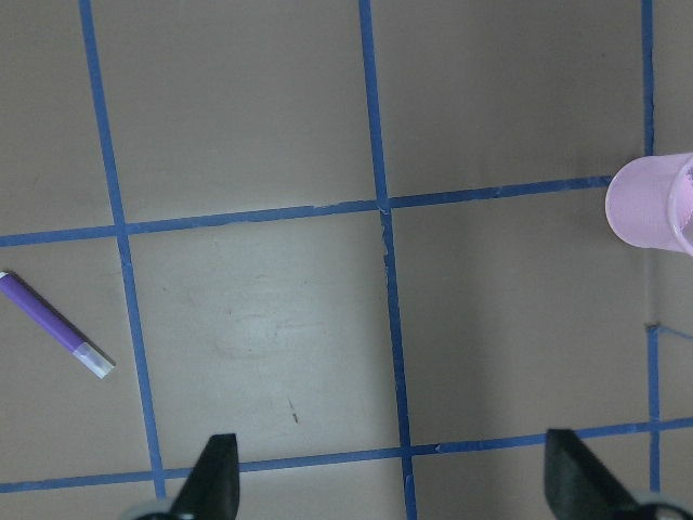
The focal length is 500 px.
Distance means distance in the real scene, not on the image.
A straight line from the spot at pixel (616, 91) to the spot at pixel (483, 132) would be 12.2 cm long.
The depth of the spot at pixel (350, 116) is 44.5 cm.
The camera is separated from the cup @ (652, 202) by 38.3 cm.
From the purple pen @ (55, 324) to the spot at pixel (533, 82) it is 48.2 cm.
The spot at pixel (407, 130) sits 44.7 cm from the camera.
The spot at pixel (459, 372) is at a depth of 47.6 cm.
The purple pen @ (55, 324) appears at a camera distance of 46.0 cm.
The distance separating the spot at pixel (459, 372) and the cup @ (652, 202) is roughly 21.8 cm.
